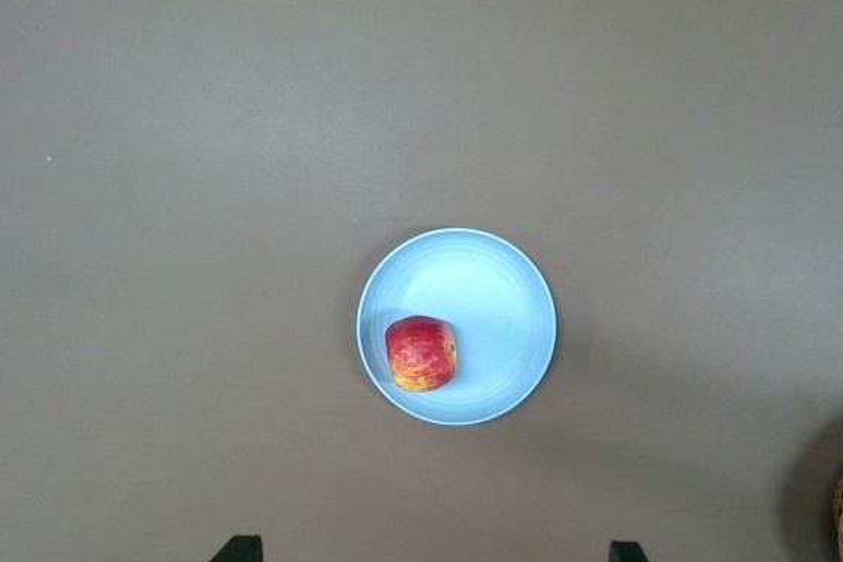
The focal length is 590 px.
Query: Which is physically smaller: the apple at x=423, y=355, or the blue plate at x=466, y=278?
Result: the apple
Query: Express, in the camera's frame, the shift needed to bring the blue plate at x=466, y=278 to the location of the apple at x=423, y=355: left/right, up/down, forward/back.
Result: left by 1.5 inches, down by 3.1 inches, back by 2.0 inches
